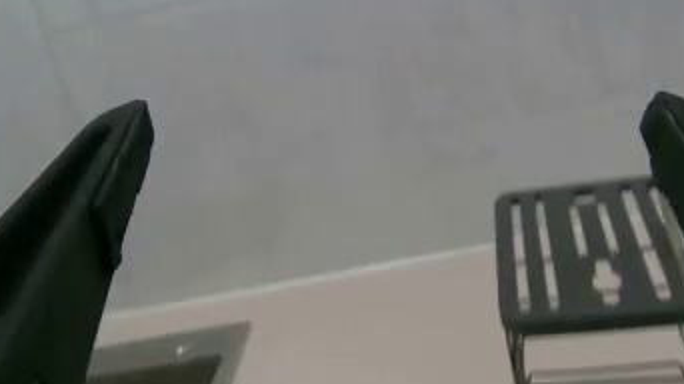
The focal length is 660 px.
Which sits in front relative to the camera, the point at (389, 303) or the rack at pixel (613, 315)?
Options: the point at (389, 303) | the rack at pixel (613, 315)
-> the rack at pixel (613, 315)
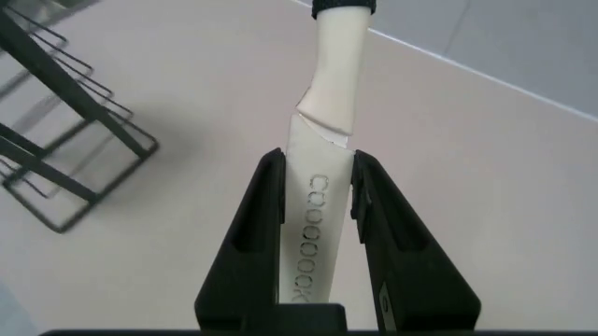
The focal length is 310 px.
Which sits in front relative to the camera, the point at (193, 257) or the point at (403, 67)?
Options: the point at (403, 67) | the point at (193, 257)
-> the point at (193, 257)
